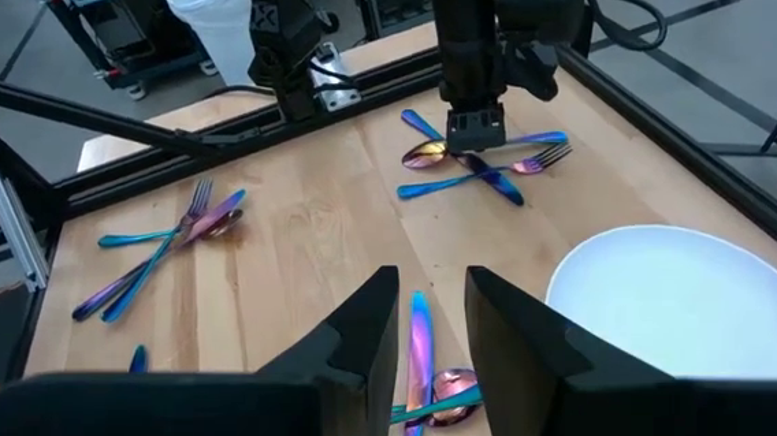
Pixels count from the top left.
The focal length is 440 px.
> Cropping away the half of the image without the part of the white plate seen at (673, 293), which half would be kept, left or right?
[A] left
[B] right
[B] right
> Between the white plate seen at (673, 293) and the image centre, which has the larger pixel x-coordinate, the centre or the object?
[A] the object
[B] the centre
[A] the object
